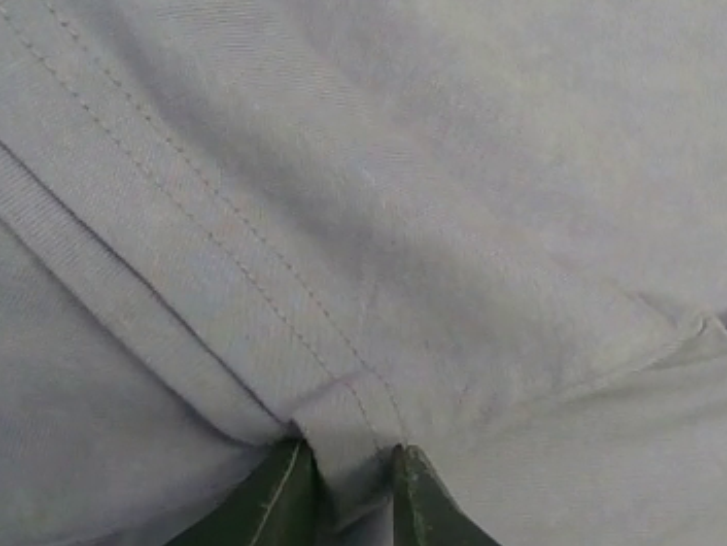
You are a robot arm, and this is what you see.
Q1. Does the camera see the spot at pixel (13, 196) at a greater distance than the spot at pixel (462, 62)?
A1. no

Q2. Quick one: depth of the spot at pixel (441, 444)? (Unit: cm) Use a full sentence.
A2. The spot at pixel (441, 444) has a depth from the camera of 16.6 centimeters.

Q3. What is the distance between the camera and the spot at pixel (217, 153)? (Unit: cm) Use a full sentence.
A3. The spot at pixel (217, 153) is at a depth of 15.0 centimeters.

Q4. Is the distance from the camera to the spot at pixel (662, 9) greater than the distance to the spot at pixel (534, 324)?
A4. yes

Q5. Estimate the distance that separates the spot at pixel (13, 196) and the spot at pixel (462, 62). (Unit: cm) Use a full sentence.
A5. From the spot at pixel (13, 196) to the spot at pixel (462, 62) it is 9.3 centimeters.

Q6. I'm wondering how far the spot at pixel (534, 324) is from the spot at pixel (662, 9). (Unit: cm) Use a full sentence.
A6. The distance separating the spot at pixel (662, 9) and the spot at pixel (534, 324) is roughly 8.8 centimeters.

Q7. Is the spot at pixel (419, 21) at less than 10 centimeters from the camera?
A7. no

